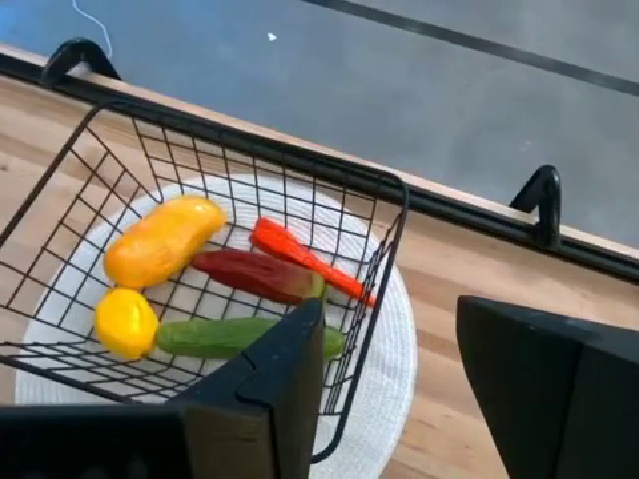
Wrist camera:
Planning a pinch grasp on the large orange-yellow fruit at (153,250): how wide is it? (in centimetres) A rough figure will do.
6 centimetres, roughly.
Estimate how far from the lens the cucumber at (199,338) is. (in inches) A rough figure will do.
Approximately 15 inches.
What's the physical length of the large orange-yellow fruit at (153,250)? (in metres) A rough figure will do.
close to 0.11 metres
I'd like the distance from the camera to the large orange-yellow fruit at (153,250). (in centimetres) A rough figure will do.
About 40 centimetres.
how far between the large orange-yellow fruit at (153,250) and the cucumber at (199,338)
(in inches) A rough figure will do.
Somewhere around 4 inches.
